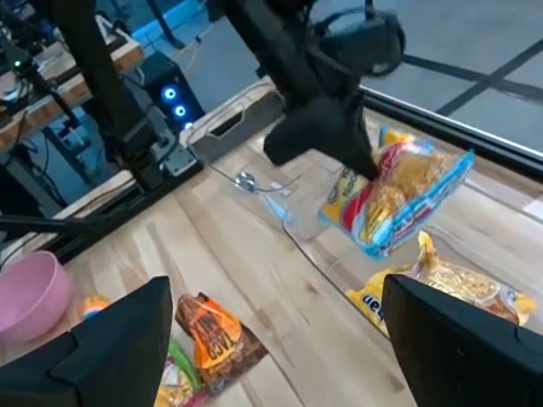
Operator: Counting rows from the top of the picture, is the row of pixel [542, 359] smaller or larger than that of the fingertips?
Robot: larger
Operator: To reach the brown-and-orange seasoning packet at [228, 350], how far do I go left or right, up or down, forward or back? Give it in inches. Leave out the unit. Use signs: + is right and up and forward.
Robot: [-1.3, -9.6, +11.9]
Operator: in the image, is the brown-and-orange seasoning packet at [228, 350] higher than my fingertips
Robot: no
